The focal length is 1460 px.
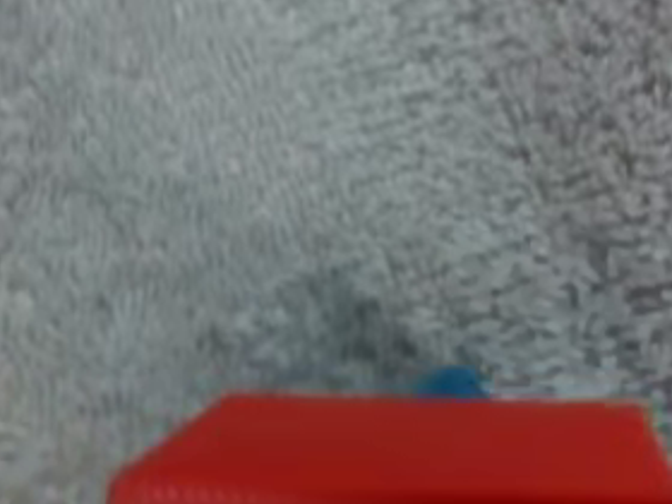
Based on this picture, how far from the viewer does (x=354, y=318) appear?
0.577 ft

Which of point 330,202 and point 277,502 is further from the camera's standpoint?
point 330,202

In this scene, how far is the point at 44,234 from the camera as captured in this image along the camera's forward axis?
17.8cm

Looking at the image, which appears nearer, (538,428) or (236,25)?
(538,428)

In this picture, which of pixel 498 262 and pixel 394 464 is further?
pixel 498 262

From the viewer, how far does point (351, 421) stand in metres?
0.124

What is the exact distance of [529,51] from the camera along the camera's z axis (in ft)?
0.592

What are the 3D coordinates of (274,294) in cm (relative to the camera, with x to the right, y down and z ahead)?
(-0.7, 0.5, 17.6)

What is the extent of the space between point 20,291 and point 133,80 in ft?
0.096

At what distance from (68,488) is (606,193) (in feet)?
0.242

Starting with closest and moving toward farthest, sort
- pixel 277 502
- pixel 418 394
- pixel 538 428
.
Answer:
pixel 277 502 → pixel 538 428 → pixel 418 394

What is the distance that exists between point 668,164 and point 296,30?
0.157 ft

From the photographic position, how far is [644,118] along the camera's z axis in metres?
0.179

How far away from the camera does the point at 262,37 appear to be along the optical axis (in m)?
0.181

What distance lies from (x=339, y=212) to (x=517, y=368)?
0.094ft

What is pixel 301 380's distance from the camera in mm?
175

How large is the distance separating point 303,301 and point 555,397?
32mm

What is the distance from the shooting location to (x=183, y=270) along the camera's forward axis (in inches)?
6.96

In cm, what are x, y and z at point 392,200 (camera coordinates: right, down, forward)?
(0.7, -0.6, 17.8)

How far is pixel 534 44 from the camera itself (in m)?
0.180

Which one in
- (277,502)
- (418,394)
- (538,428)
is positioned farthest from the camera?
(418,394)

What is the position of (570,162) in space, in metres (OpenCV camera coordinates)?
(0.028, -0.011, 0.178)

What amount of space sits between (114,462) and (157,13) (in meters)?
0.055
